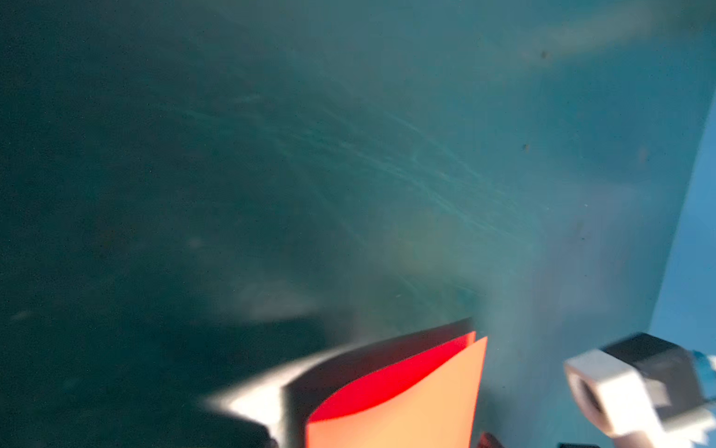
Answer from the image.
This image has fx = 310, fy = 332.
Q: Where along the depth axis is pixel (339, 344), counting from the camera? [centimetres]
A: 10.2cm
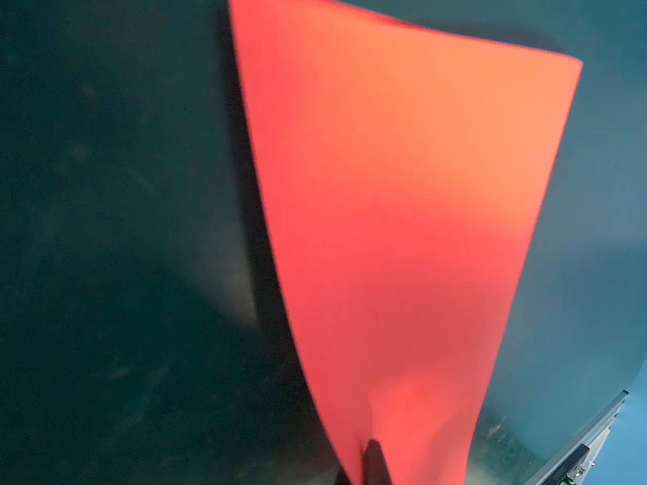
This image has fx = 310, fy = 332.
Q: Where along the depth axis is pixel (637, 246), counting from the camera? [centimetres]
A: 20.2cm
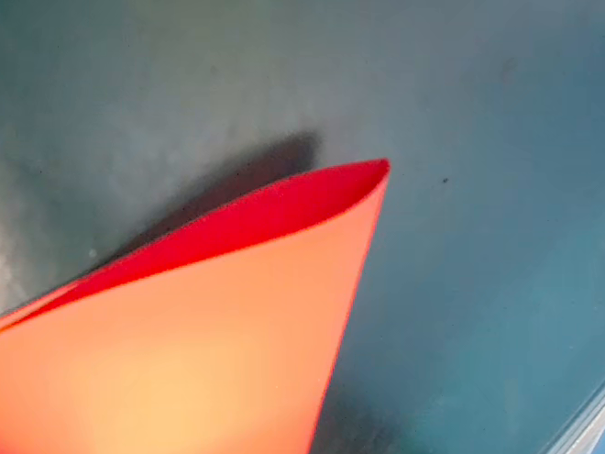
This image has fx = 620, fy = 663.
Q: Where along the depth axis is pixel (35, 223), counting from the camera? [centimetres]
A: 5.8cm
